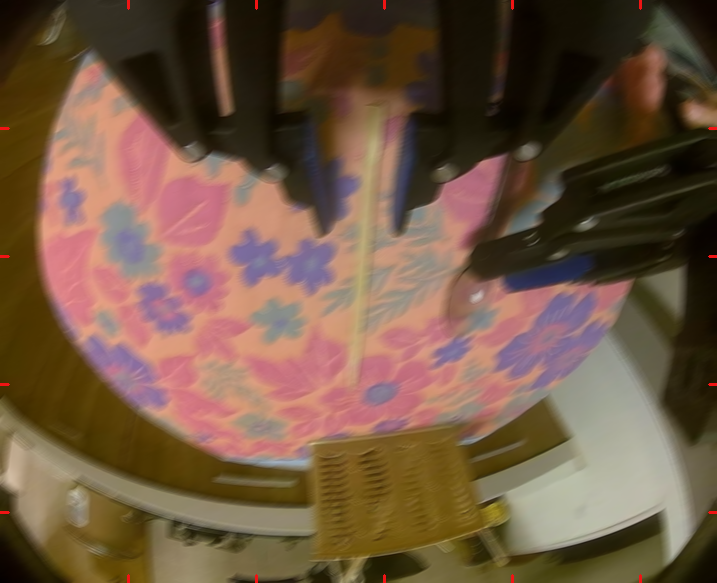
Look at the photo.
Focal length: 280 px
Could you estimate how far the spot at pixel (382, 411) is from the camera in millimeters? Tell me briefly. About 255 millimetres.
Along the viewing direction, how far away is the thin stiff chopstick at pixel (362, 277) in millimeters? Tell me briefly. Maybe 153 millimetres.
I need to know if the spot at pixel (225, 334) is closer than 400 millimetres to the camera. yes
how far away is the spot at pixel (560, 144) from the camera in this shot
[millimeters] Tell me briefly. The spot at pixel (560, 144) sits about 112 millimetres away.
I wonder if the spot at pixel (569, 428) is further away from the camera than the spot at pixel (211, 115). yes
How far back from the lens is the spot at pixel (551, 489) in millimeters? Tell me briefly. Its depth is about 458 millimetres.
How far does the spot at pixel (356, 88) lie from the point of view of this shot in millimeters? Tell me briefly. 94 millimetres from the camera.
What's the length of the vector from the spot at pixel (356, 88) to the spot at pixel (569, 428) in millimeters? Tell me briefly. approx 769 millimetres
